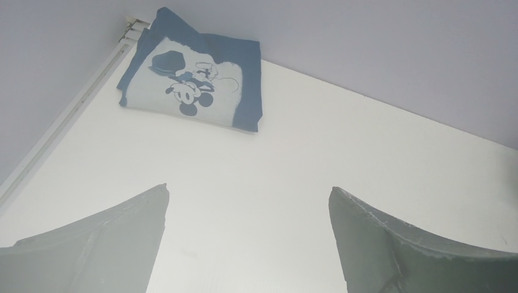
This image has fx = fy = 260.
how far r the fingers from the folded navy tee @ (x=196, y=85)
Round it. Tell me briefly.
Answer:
13 inches.
